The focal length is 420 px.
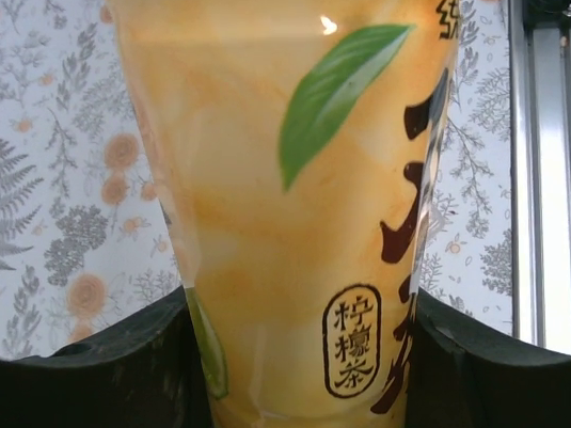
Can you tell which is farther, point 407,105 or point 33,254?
point 33,254

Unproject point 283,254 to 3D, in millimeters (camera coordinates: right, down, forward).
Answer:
(0, 6, 63)

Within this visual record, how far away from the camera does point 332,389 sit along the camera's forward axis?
0.247 feet

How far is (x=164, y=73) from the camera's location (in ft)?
0.188

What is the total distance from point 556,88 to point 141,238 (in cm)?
40.2

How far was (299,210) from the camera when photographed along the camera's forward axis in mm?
60

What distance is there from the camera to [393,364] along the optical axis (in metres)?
0.079

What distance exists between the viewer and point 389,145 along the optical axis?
58 mm

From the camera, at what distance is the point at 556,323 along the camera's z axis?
312mm

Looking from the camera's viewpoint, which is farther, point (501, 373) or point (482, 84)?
point (482, 84)

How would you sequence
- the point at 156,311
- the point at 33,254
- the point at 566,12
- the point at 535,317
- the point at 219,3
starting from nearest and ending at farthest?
the point at 219,3 → the point at 156,311 → the point at 535,317 → the point at 566,12 → the point at 33,254

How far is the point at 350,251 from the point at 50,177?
1.519 feet

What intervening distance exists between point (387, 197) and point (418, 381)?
1.85 inches

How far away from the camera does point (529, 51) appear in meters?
0.370

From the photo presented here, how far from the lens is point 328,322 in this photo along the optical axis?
0.068 meters

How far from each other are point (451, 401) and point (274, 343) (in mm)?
34

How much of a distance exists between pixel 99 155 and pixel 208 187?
0.423m

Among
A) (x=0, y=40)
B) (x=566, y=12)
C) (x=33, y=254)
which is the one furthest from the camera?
(x=0, y=40)

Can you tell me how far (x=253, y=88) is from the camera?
0.054 metres

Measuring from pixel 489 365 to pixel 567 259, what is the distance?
0.323m

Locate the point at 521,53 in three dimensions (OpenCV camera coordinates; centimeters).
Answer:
(21.3, -14.5, 36.9)

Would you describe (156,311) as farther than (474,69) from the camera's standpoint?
No

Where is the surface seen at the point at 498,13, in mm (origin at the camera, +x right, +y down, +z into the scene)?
(200, -188, 382)
